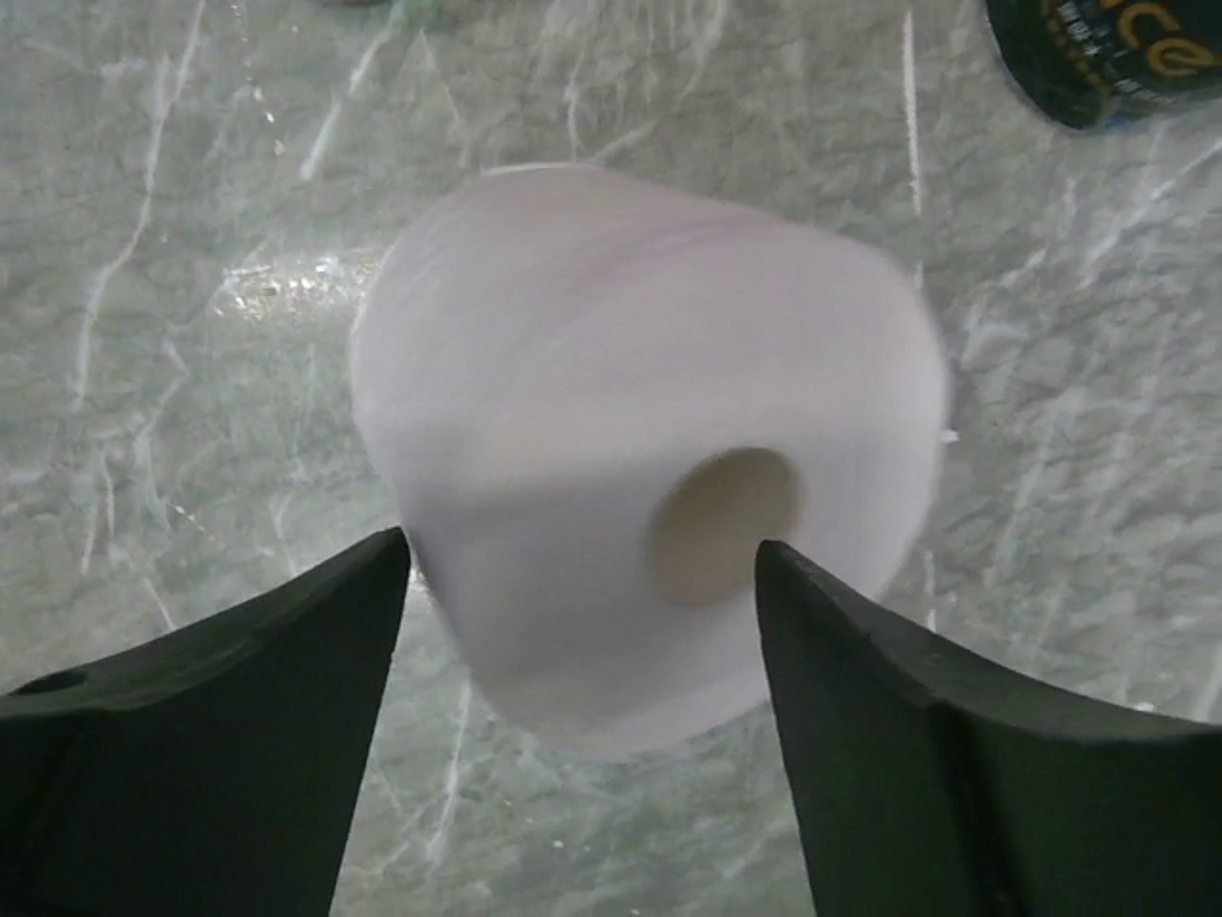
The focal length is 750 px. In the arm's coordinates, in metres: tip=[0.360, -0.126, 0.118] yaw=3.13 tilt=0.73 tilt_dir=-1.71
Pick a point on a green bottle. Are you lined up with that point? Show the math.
Green bottle: at (1096, 62)
Where the gripper would land if lowered straight down: (578, 552)
Error right in the picture ≈ 0.149 m
Error up in the picture ≈ 0.120 m
Picture right, in the arm's axes = (cos(yaw), sin(yaw)) = (cos(3.13), sin(3.13)) = (-1.000, 0.012)
Picture up, in the arm's axes = (-sin(yaw), cos(yaw)) = (-0.012, -1.000)
Move = error right × picture right + error up × picture up = 0.149 × (-1.000, 0.012) + 0.120 × (-0.012, -1.000) = (-0.150, -0.118) m
Goal = tip + move = (0.360, -0.126) + (-0.150, -0.118) = (0.210, -0.244) m
Length of the move = √((-0.150)² + (-0.118)²) = 0.191 m
Lined up (within 0.02 m)? 0.191 ≥ 0.02, so no
